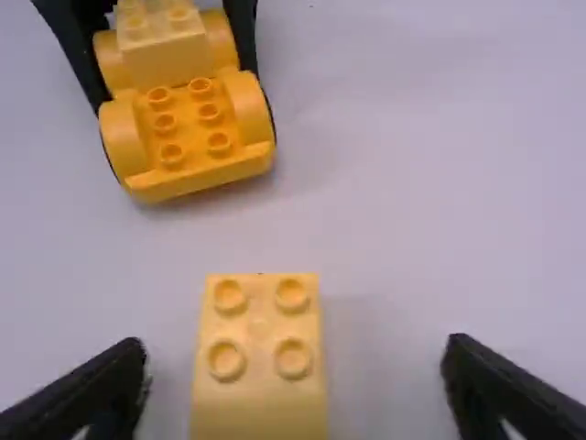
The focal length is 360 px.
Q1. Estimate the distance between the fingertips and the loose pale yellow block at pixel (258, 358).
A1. 1.7 cm

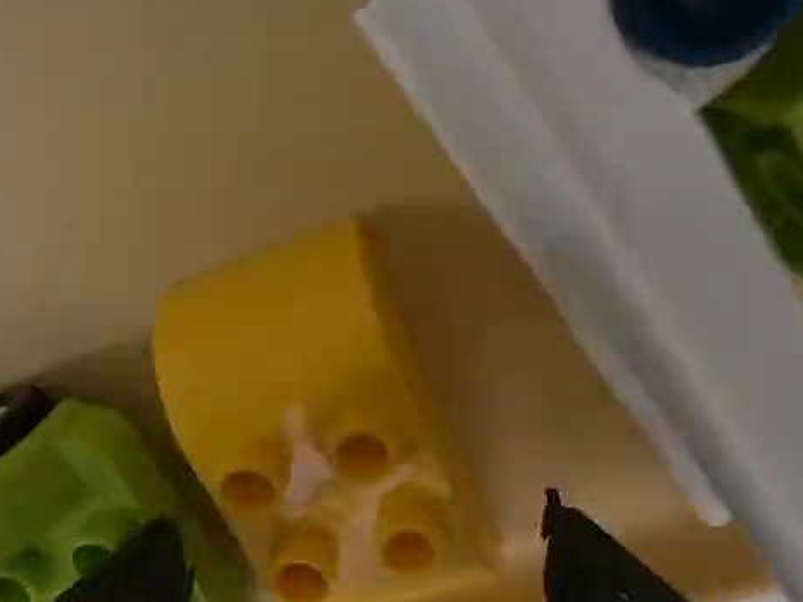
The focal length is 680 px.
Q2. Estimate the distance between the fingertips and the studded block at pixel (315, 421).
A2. 2.1 cm

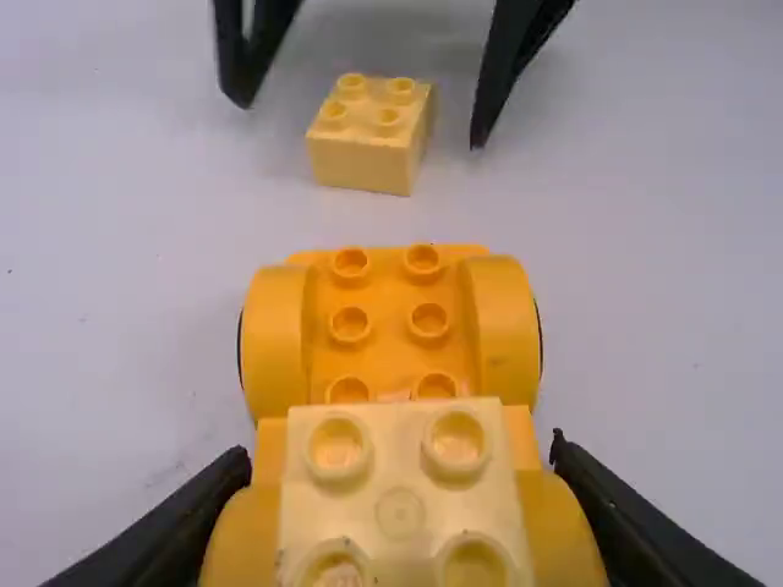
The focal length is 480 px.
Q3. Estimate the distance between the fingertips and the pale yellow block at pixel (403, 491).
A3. 3.0 cm

